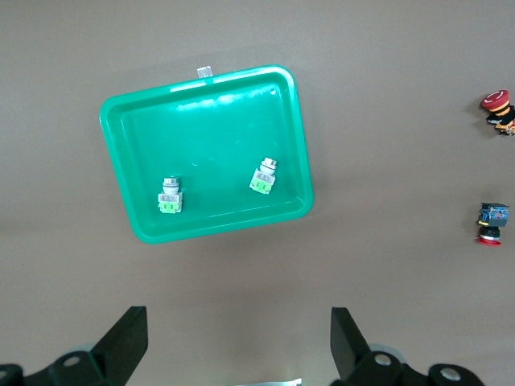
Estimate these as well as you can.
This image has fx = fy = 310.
* **lens-to-green tray @ [204, 132] distance (millimeters):** 551
* **the green tray @ [204, 132] width across (millimeters):** 330
